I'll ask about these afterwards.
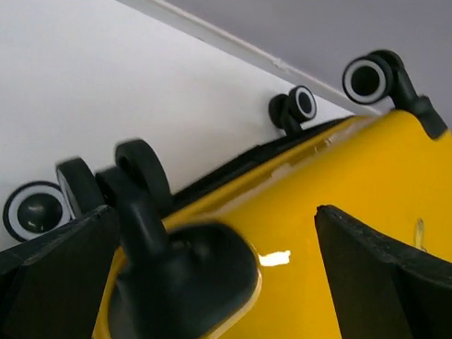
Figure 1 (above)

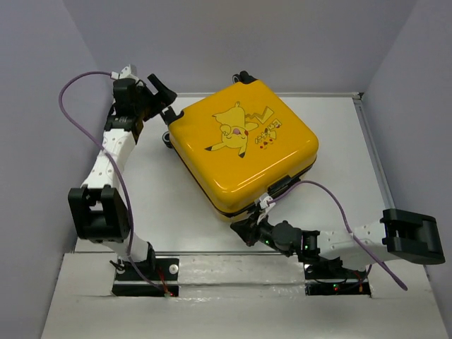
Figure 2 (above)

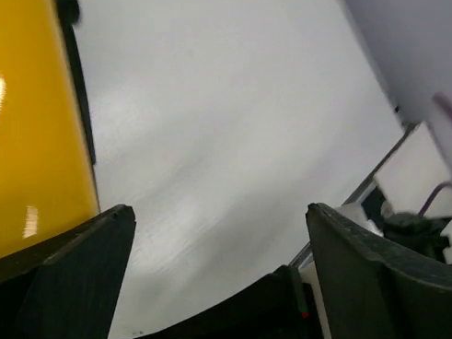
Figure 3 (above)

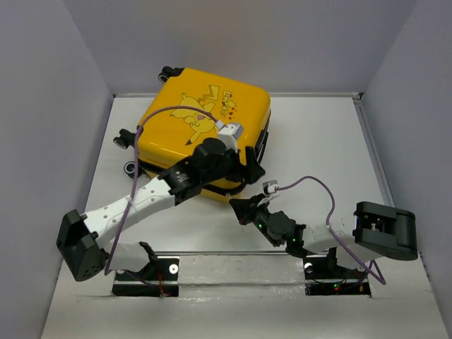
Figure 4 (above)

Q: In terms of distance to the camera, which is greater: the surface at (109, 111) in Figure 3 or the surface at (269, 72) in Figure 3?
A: the surface at (269, 72) in Figure 3
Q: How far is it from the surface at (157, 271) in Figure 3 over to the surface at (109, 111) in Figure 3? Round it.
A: roughly 17 cm
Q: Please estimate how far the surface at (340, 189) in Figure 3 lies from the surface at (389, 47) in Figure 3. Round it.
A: roughly 29 cm
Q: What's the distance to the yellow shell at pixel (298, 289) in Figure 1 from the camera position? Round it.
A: roughly 22 cm
